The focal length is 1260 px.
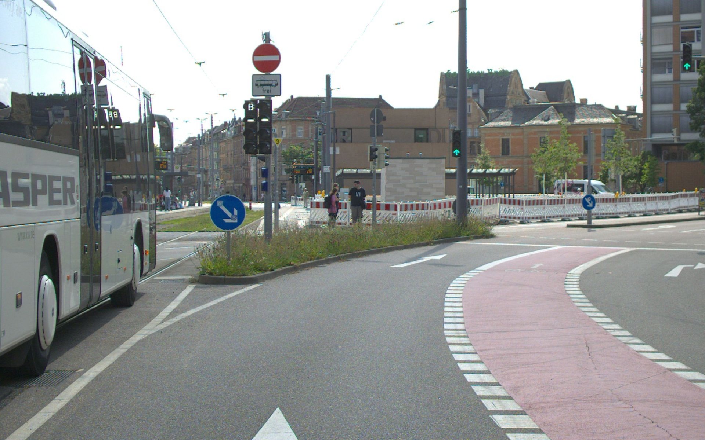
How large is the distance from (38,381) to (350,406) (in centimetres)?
270

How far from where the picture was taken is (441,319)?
1560 cm

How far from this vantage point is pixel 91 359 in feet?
37.4

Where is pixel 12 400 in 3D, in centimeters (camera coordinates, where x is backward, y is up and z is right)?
(-913, -133, -245)

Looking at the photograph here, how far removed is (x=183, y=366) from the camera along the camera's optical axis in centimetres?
1111

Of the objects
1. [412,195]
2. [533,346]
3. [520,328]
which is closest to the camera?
[533,346]

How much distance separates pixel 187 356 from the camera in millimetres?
11748

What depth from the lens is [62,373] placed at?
34.4 ft

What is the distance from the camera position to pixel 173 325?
569 inches

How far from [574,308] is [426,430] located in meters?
9.53

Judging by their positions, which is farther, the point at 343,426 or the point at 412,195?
the point at 412,195

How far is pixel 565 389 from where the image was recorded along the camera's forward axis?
10.2 metres

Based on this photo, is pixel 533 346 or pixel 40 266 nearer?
pixel 40 266

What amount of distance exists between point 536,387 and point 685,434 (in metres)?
2.12

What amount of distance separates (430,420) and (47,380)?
3.35 meters

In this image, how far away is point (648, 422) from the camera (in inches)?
340

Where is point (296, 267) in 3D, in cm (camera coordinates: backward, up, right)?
(-2281, -93, -97)

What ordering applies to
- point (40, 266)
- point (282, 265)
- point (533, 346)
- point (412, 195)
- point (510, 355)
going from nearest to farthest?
point (40, 266) → point (510, 355) → point (533, 346) → point (282, 265) → point (412, 195)

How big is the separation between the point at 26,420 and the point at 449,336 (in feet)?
21.1

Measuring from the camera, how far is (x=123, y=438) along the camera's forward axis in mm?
7794

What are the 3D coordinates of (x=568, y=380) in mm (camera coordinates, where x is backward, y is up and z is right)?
(-10720, -1398, 1858)

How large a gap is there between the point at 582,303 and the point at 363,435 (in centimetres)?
1046

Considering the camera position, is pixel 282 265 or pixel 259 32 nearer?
pixel 282 265
